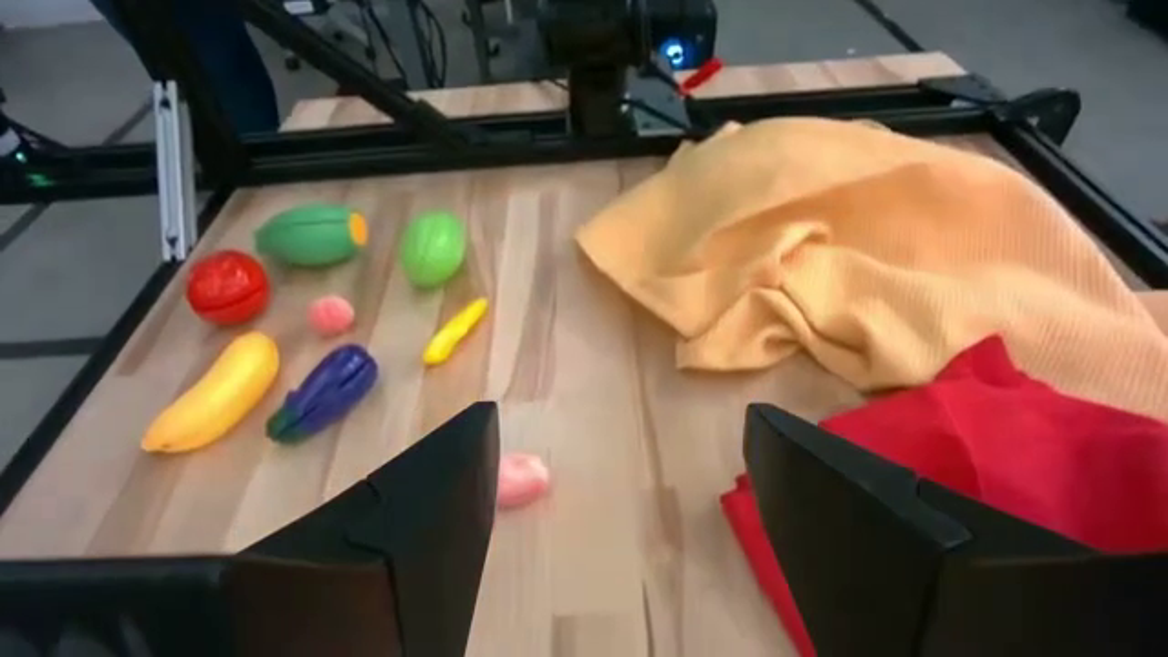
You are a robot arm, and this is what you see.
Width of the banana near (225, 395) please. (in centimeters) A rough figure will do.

3 cm.

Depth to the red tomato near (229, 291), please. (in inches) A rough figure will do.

16 in.

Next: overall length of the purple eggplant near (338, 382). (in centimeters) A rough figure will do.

7 cm.

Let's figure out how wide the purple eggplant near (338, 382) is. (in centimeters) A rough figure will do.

3 cm.

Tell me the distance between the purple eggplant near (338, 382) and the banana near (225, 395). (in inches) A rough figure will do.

3 in.

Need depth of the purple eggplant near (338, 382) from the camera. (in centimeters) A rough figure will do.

35 cm.

